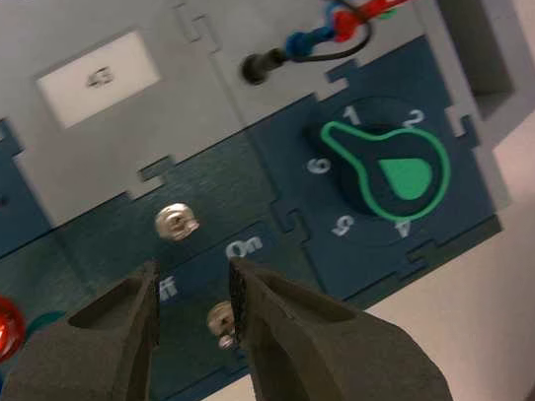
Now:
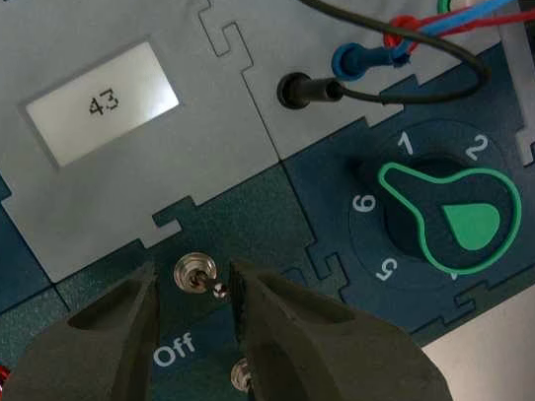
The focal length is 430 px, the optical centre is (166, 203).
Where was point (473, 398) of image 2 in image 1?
[456, 388]
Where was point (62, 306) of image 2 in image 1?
[61, 249]
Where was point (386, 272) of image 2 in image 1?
[342, 228]
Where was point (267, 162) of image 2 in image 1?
[234, 128]
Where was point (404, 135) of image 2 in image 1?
[349, 109]
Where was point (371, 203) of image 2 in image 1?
[325, 166]
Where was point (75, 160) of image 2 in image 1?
[77, 123]
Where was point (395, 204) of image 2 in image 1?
[341, 161]
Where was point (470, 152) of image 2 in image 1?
[407, 124]
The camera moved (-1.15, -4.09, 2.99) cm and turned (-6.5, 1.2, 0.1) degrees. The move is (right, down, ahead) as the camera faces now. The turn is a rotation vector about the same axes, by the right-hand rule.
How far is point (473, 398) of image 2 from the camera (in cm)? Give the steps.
Match in image 1: (456, 388)
Lens distortion: small
With the camera's turn undone = (456, 388) rotated by (6.5, -1.2, -0.1) degrees = (432, 330)
Shift in y = 330 - 398 = -68 px
Pixels from centre = 330 - 203 = 127 px
Depth = (focal length · move down - pixels from centre · move ahead) / shift = (430 · (-4.09) - 127 · 2.99) / (-68) = (-1758.7 - 379.73) / (-68) = -2138.43 / (-68) = 31.4 cm
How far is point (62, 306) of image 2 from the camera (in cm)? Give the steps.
Match in image 1: (61, 249)
Lens distortion: small
With the camera's turn undone = (61, 249) rotated by (6.5, -1.2, -0.1) degrees = (52, 200)
Shift in y = 200 - 306 = -106 px
Pixels from centre = 200 - 203 = -3 px
Depth = (focal length · move down - pixels from centre · move ahead) / shift = (430 · (-4.09) - (-3) · 2.99) / (-106) = (-1758.7 - (-8.97)) / (-106) = -1749.73 / (-106) = 16.5 cm
